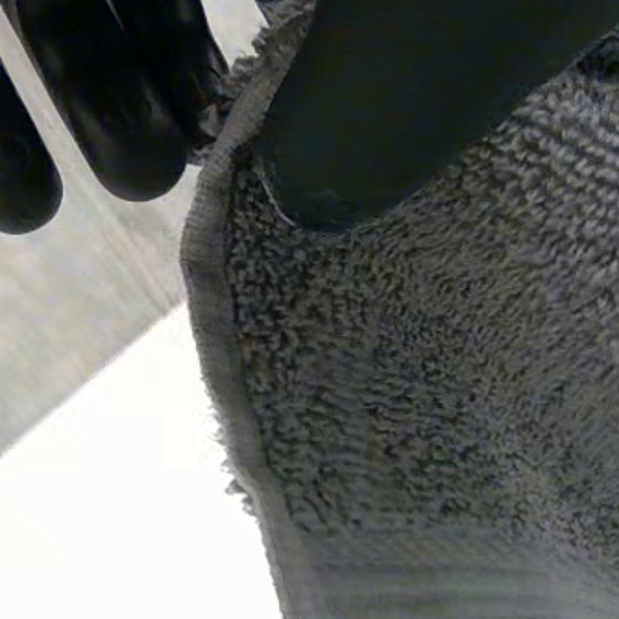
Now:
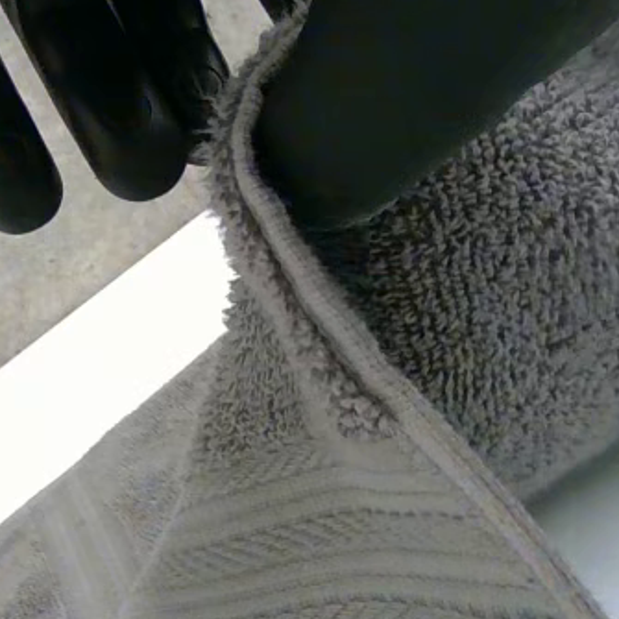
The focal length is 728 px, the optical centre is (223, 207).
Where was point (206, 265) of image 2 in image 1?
[167, 374]
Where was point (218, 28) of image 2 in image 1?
hidden
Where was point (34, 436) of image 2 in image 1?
[22, 539]
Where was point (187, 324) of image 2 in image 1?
[154, 432]
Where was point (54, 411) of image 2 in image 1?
[39, 514]
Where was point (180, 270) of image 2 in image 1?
[144, 378]
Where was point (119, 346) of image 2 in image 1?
[94, 452]
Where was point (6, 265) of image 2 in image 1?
out of view
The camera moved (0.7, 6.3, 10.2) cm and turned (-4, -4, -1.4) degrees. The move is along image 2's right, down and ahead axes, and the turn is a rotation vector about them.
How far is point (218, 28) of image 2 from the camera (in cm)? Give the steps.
Same point in image 1: hidden, so can't triangulate
Depth by eye ≈ 70.7 cm
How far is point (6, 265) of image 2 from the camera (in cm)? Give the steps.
Same point in image 1: out of view, so can't triangulate
Depth by eye ≈ 64.7 cm
